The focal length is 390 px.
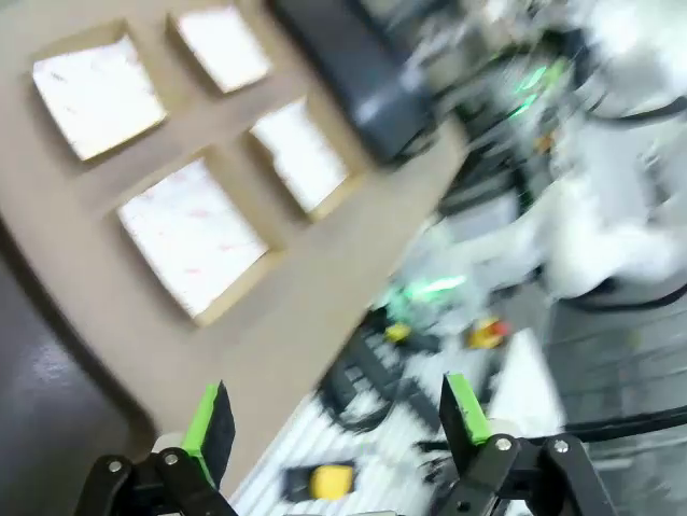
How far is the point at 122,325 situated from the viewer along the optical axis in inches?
12.26

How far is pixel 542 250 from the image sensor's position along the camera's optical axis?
733mm

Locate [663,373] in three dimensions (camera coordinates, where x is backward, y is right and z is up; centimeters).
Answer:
(-249.4, 284.0, -100.8)

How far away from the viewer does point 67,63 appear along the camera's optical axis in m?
0.31

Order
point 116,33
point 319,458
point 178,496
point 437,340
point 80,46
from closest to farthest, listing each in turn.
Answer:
1. point 178,496
2. point 80,46
3. point 116,33
4. point 319,458
5. point 437,340

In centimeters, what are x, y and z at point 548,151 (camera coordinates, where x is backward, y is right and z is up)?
(-223.9, 133.8, 69.9)

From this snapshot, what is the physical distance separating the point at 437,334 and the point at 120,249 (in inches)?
26.96

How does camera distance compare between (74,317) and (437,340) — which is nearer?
(74,317)

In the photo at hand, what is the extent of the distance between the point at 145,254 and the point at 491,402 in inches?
36.96

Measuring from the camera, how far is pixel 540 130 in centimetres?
222.7

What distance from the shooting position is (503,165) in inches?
89.12

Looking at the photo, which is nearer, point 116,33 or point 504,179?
point 116,33

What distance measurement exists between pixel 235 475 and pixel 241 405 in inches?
2.96

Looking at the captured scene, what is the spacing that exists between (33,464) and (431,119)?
855mm

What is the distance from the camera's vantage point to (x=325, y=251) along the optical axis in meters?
0.51

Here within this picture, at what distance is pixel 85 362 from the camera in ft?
0.91

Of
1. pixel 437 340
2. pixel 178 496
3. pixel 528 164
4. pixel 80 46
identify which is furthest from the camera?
pixel 528 164

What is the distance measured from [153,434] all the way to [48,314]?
141mm

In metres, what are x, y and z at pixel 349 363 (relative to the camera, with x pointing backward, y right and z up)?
(-0.670, 0.010, -0.186)

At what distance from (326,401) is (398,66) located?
0.69 m

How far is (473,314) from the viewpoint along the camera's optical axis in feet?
3.01

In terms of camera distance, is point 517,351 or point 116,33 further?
point 517,351

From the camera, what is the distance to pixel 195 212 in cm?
39.2
